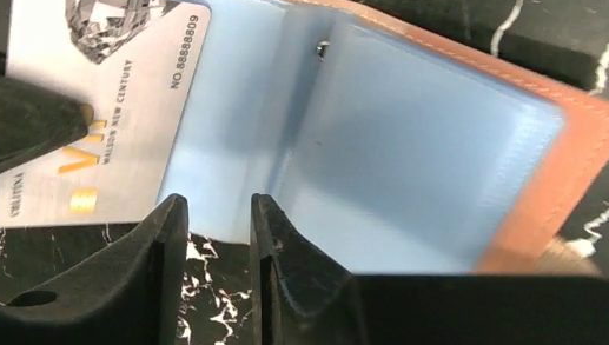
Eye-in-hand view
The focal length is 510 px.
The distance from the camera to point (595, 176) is 15.6 cm.
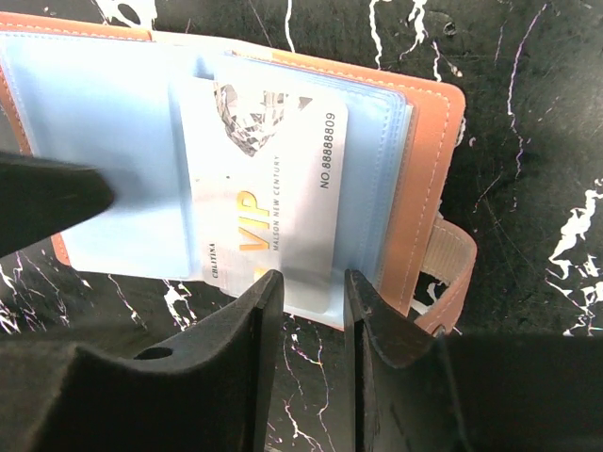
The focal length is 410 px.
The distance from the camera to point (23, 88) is 13.8 cm.
